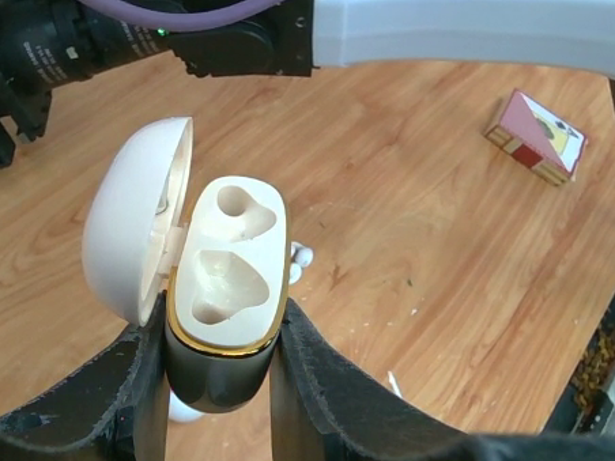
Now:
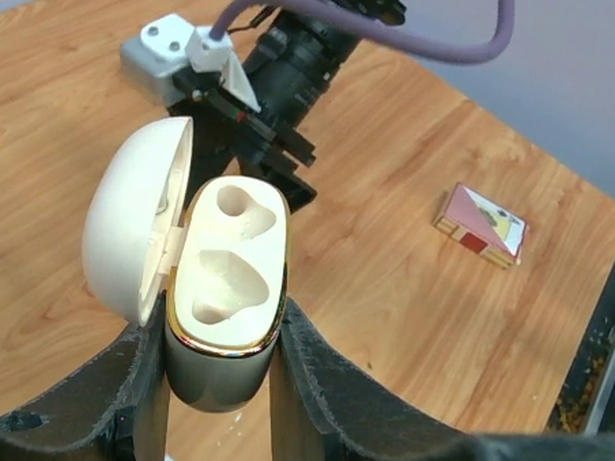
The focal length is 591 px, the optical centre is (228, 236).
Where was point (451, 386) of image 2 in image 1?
[491, 307]
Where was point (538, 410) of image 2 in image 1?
[578, 334]
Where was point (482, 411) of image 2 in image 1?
[522, 333]
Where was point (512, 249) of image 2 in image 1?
[567, 165]
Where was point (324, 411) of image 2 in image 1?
on the gripper
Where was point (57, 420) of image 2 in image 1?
on the gripper
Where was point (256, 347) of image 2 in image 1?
moved
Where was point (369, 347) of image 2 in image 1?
[410, 263]
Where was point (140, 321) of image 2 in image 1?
on the gripper
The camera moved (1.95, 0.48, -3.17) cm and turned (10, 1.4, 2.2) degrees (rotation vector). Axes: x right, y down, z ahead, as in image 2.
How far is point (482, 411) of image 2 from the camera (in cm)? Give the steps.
Match in image 1: (522, 333)
Lens distortion: small
With the camera's turn undone = (522, 333) rotated by (-10, -1.4, -2.2) degrees = (522, 430)
Shift in x = 522 - 482 = 40 px
Pixels from centre = 522 - 228 = 294 px
Depth = (focal length * move right - pixels from centre * move ahead) / shift = (591 * 1.95 - 294 * (-3.17)) / 40 = (1152.45 - (-931.98)) / 40 = 2084.43 / 40 = 52.1 cm
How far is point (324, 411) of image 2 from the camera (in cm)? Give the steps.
Match in image 1: it moves with the camera, so can't triangulate
Depth ~ 8.0 cm
